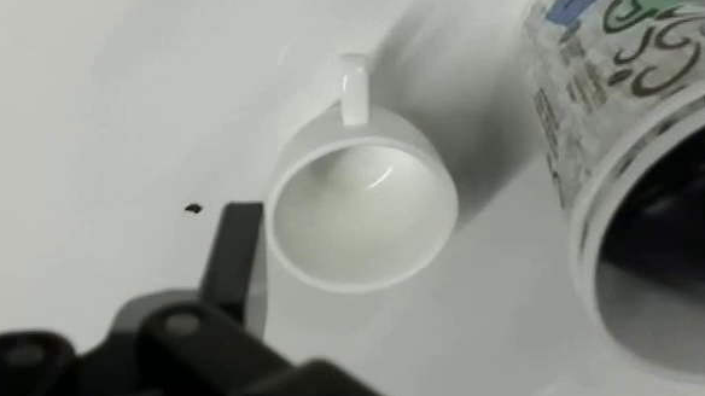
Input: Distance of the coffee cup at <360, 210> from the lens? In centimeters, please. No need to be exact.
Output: Looks like 33 centimeters.
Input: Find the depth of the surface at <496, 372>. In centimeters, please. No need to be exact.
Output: The depth is 41 centimeters.
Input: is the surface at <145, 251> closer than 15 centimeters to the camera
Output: nope
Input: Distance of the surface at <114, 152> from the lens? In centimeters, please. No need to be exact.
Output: Roughly 33 centimeters from the viewpoint.
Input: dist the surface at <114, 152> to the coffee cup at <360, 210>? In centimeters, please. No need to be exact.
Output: They're about 9 centimeters apart.
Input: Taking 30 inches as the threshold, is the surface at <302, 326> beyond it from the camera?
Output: nope
